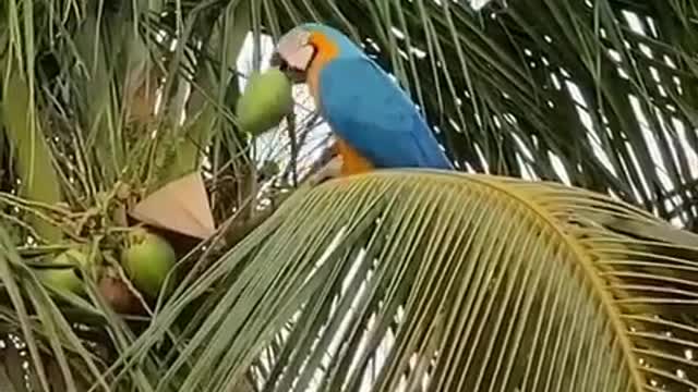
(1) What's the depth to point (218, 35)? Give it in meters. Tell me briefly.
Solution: From the lens, point (218, 35) is about 4.85 m away.
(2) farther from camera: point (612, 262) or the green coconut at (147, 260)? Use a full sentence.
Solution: Comparing point (612, 262) with the green coconut at (147, 260), the object at greater depth is the green coconut at (147, 260).
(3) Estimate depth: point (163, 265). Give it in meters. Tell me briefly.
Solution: The depth of point (163, 265) is 4.34 m.
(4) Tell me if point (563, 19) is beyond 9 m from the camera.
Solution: no
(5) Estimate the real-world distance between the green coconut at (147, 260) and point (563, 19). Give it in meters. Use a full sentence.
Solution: The Euclidean distance from the green coconut at (147, 260) to point (563, 19) measures 1.08 m.
